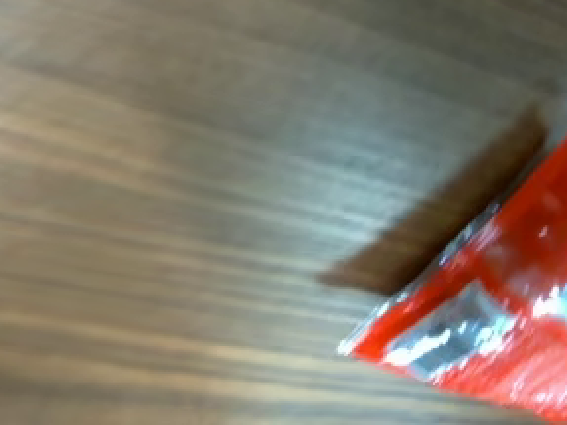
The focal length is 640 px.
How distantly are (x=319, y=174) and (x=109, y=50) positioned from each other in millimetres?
75

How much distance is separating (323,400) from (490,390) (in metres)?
0.08

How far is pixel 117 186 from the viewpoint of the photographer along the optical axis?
194mm

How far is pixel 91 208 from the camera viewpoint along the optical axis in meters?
0.20

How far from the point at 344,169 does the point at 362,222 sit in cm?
2.6

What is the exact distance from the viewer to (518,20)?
17.7 cm

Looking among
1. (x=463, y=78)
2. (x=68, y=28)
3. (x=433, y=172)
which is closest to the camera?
(x=68, y=28)

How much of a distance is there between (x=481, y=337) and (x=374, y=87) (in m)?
0.10

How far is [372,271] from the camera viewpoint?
0.789 ft

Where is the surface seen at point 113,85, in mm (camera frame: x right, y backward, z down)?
(-45, -171, -34)

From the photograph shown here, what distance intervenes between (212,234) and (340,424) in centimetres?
14.8

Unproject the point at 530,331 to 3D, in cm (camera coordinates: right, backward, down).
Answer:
(8.6, -22.4, 4.1)

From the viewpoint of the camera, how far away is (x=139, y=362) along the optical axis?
0.837ft

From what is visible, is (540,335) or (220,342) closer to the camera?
(540,335)

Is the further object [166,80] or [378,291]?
[378,291]

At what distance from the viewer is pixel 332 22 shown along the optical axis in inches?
6.63

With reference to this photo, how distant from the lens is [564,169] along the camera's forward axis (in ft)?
0.66

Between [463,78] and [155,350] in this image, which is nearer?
[463,78]

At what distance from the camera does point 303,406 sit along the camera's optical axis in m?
0.30

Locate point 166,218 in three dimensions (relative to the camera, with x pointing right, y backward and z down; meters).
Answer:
(-0.037, -0.206, 0.002)

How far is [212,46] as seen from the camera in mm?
168

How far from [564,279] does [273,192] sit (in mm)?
98

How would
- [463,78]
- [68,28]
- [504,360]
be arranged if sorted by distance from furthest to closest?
[504,360] > [463,78] > [68,28]
